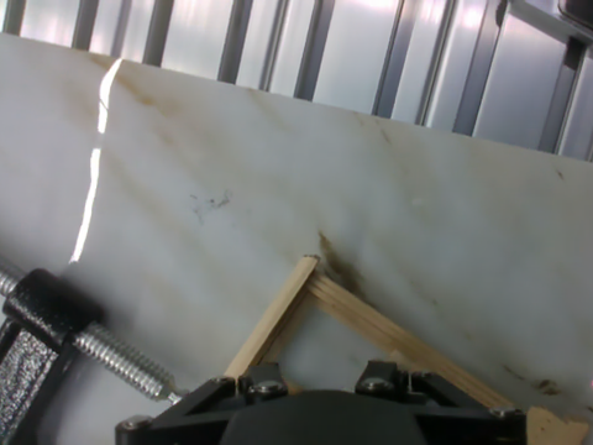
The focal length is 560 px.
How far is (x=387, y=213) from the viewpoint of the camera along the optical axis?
0.271 meters

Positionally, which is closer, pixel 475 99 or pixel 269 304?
pixel 475 99

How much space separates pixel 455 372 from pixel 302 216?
0.104m

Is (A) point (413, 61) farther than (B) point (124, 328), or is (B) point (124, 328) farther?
(B) point (124, 328)

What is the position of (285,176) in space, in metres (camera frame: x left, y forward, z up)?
(0.005, 0.279, 0.023)

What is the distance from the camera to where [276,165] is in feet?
0.918

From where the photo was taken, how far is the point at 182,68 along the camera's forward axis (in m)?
0.287

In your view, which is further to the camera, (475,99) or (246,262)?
(246,262)

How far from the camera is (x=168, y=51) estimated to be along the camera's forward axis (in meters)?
0.287

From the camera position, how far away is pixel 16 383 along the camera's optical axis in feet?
0.964

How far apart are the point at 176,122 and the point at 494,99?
0.517 ft

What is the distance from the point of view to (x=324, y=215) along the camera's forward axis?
27.7 cm

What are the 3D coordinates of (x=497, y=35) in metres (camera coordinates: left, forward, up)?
(-0.095, 0.259, 0.088)

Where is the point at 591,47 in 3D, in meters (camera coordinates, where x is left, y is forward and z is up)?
(-0.136, 0.250, 0.081)

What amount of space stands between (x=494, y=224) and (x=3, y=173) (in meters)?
0.255

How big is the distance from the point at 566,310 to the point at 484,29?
139 mm

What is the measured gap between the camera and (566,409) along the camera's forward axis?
0.261 m

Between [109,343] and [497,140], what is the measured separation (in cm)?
21.4

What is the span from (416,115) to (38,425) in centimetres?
25.8

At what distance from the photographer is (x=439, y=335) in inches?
10.64

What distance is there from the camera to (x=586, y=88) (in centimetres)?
25.3
